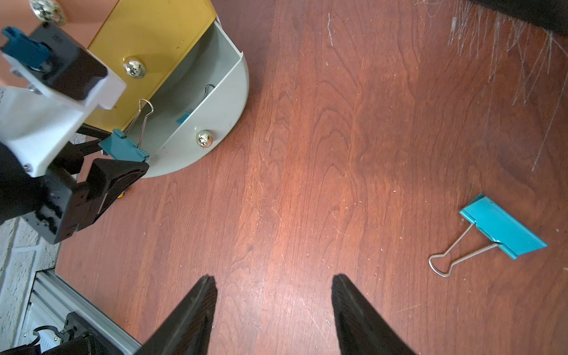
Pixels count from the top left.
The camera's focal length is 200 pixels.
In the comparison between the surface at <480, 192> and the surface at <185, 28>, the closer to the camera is the surface at <480, 192>.
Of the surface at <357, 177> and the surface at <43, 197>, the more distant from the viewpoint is the surface at <357, 177>.
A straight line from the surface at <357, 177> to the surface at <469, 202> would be 10.7 centimetres long.
